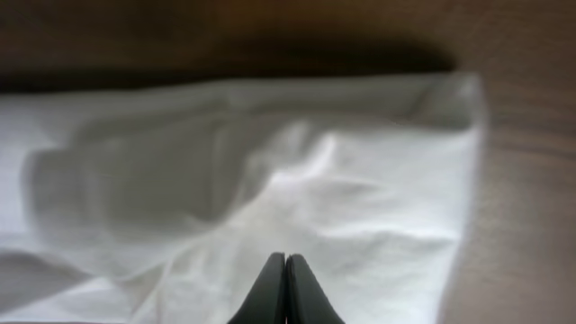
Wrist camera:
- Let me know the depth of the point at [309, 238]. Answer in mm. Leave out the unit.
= 151
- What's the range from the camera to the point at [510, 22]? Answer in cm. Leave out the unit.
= 11.5
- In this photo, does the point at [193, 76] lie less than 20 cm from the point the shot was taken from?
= yes
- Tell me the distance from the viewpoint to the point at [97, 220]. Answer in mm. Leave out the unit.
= 155
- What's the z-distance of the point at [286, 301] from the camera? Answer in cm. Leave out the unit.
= 7.4
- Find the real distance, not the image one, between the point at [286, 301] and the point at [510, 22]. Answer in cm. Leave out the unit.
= 13.4
